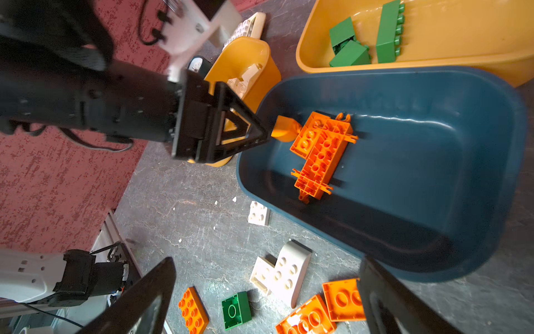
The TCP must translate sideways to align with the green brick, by 3.7 centimetres to the left.
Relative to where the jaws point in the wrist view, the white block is 12.3 centimetres down.
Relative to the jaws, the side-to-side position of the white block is 2.1 centimetres to the right.
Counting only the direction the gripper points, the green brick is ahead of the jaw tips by 7.7 centimetres.
